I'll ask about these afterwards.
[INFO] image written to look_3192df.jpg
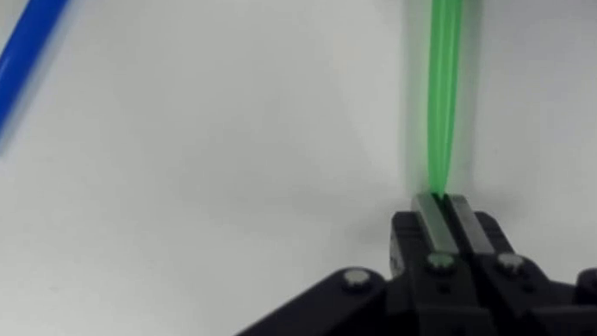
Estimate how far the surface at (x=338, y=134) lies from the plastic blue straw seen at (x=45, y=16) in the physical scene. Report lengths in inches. 3.4 inches
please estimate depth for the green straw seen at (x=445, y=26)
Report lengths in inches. 6.2 inches
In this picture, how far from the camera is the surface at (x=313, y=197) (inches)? 6.8 inches
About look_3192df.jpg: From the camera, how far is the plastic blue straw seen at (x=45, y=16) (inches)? 6.5 inches
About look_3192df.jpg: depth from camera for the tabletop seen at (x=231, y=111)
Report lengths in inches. 6.6 inches
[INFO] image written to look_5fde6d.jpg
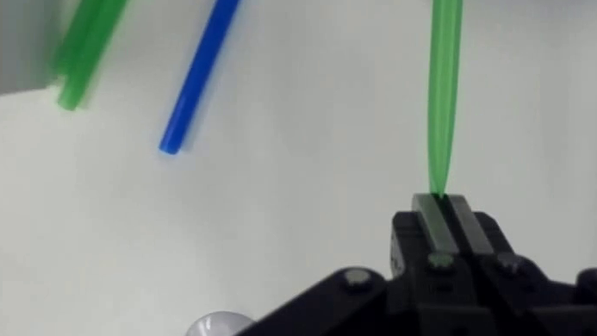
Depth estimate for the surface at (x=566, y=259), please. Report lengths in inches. 9.6 inches
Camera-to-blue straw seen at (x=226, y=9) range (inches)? 9.4 inches
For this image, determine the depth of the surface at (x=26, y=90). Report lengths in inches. 9.7 inches
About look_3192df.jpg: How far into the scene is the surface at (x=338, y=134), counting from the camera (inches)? 6.6 inches
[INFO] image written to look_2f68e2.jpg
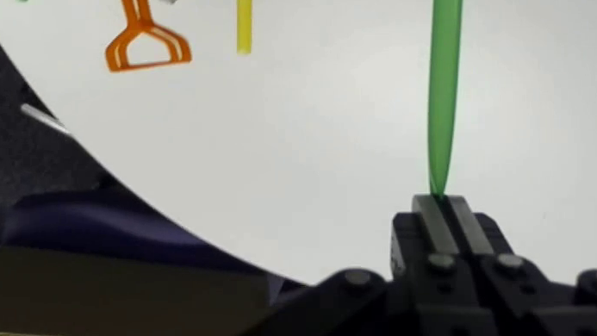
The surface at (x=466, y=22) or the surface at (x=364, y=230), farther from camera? the surface at (x=364, y=230)
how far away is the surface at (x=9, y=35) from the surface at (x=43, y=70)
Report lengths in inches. 1.4 inches
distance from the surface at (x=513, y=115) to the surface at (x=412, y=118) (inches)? 3.8 inches
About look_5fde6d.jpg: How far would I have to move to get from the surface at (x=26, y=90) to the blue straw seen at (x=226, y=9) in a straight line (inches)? 3.5 inches
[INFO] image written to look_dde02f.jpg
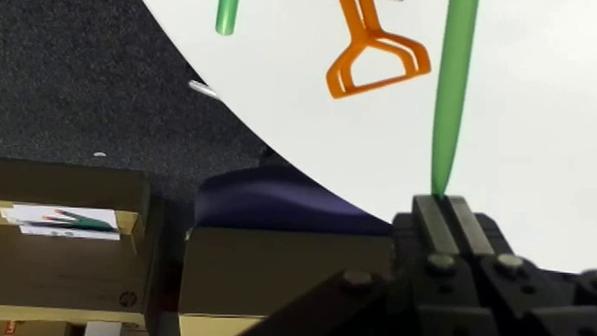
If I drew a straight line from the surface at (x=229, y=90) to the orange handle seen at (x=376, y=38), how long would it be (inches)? 8.0 inches
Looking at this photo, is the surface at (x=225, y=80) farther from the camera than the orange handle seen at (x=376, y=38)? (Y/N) Y
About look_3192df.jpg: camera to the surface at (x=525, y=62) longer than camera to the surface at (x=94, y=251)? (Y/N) N
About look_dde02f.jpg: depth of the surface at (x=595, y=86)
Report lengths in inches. 16.6 inches
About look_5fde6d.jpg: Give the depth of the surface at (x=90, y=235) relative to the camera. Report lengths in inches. 11.1 inches
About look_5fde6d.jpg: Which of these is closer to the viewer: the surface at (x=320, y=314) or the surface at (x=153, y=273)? the surface at (x=320, y=314)
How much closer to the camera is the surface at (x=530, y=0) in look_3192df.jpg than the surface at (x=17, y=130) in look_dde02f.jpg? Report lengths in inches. 59.8 inches
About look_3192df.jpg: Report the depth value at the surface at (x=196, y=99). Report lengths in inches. 6.6 inches
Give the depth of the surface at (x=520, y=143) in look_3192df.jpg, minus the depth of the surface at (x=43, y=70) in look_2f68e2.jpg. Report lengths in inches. -12.1 inches
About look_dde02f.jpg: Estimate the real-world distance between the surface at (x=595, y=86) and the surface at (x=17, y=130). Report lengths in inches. 62.9 inches
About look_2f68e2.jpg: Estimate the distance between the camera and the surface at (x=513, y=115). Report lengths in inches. 21.3 inches
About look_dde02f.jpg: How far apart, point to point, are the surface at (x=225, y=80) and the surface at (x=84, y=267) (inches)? 59.8 inches
